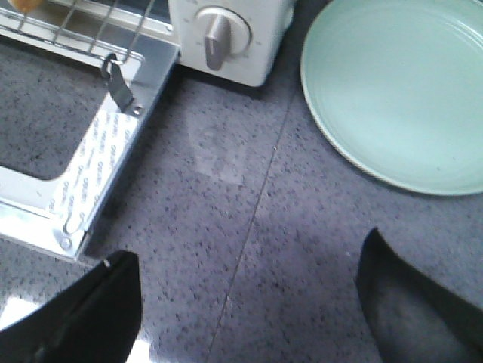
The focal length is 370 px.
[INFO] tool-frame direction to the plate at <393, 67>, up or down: up
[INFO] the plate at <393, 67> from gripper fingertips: 269 mm
